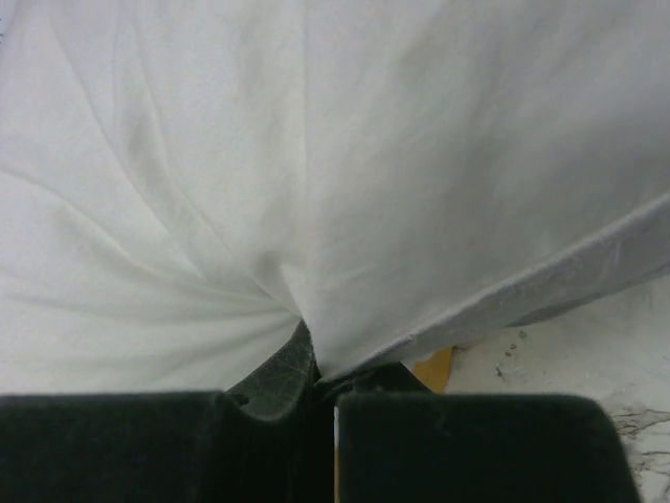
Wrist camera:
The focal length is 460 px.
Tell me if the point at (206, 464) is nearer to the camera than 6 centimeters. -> yes
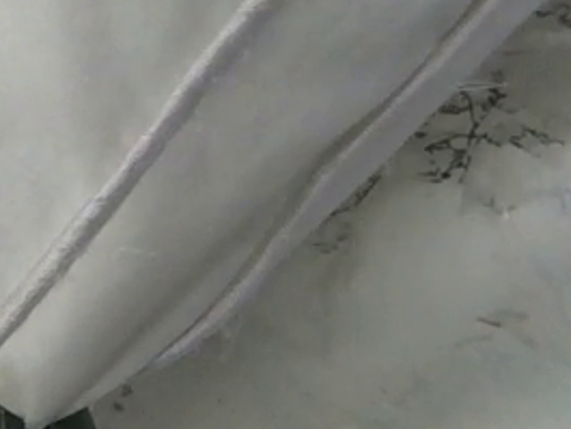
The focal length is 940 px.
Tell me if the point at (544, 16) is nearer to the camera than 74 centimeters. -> yes
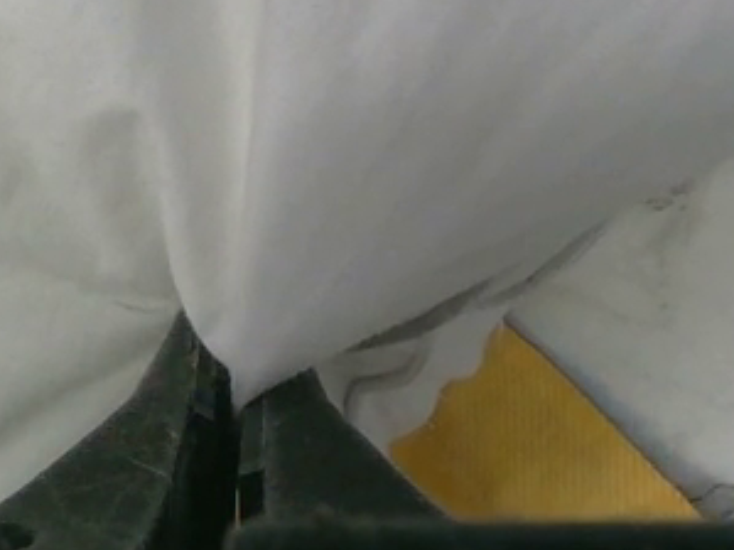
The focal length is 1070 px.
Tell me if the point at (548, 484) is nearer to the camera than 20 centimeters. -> no
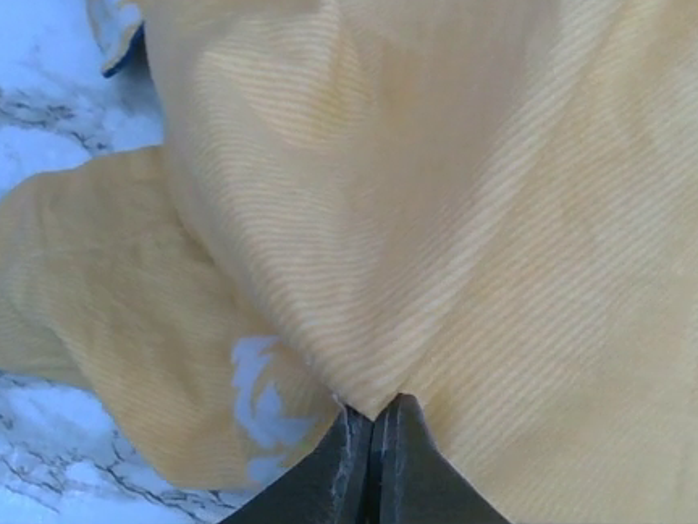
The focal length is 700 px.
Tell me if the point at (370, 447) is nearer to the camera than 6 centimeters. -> no
